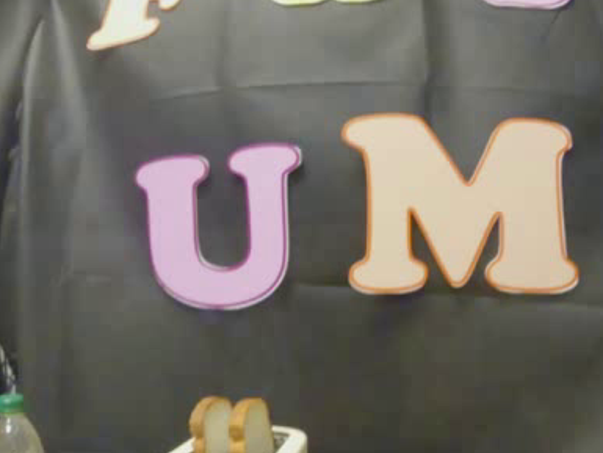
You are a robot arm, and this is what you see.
Seen from the camera, which is farther off, point [5, 245] or point [478, 240]?
Answer: Point [5, 245]
Distance of point [373, 315] relative to point [5, 245]?
Answer: Approximately 73.2 cm
Point [417, 144] is how far from point [260, 129]?
Answer: Approximately 25.8 cm
How far off is point [417, 144] from whoever took this picture?
Answer: Approximately 79.9 cm
